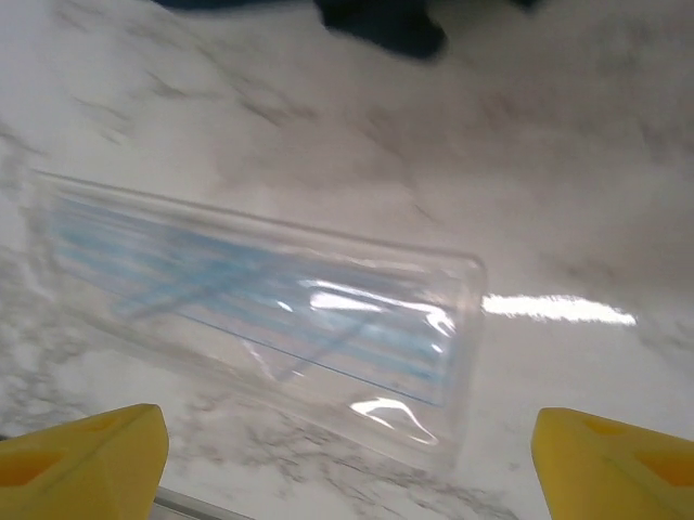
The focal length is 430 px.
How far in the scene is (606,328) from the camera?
0.126 meters

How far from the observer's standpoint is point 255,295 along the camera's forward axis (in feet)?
0.583

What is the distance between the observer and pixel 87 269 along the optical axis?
0.219m

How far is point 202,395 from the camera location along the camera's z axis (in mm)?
216

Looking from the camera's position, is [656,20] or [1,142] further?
[1,142]

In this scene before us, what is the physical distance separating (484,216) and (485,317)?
34 millimetres

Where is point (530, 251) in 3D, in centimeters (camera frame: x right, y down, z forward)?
(5.5, -0.3, 12.7)

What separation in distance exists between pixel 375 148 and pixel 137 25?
0.337ft

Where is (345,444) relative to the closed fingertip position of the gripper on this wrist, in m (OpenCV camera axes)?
(-0.001, 0.044, 0.093)

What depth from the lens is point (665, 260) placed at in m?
0.114

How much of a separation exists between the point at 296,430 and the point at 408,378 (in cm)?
6.7

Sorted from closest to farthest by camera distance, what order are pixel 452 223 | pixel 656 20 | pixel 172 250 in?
1. pixel 656 20
2. pixel 452 223
3. pixel 172 250

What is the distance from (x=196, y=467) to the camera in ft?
0.792

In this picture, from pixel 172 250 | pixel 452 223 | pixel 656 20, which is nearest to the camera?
pixel 656 20

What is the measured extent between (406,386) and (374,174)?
0.080 metres

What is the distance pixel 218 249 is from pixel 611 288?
14.1cm

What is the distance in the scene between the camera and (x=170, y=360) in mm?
217

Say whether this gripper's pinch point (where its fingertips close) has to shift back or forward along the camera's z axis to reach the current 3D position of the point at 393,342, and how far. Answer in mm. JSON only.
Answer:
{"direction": "forward", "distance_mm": 65}

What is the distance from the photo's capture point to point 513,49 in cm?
11.1

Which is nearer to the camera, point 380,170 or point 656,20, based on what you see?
point 656,20

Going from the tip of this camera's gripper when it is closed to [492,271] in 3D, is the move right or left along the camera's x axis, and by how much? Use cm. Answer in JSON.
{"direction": "right", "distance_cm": 4.5}

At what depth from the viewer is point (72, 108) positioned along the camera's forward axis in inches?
7.27

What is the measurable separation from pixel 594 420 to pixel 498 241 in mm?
61

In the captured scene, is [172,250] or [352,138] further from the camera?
[172,250]

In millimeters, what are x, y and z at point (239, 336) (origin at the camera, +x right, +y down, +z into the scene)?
(-48, 33, 190)

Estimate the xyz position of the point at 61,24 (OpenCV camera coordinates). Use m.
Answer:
(-0.115, -0.096, 0.171)

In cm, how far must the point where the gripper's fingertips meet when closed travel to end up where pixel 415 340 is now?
6.6
